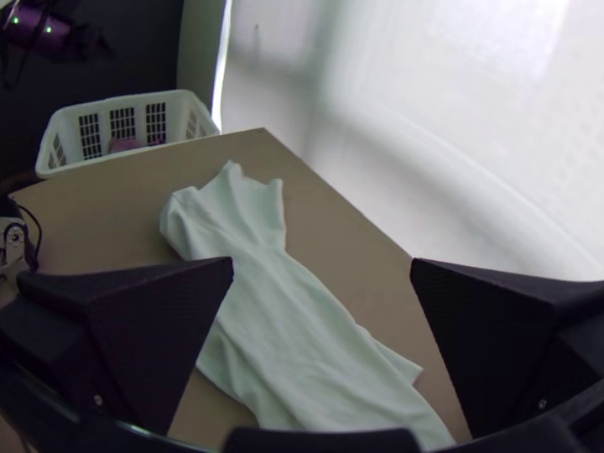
depth from camera for the spot at pixel (422, 75)
Report lengths in inches. No need to be exact. Tell me briefly.
Maybe 18 inches.

how far behind the spot at pixel (440, 306), depth-wise, is the spot at pixel (441, 61), in inches? No need to be exact. Tell me briefly.
13 inches farther.

What distance is there between the spot at pixel (338, 293) and the spot at pixel (299, 367), in inches? No need to be exact. Tell me briefly.
Straight line: 6 inches.

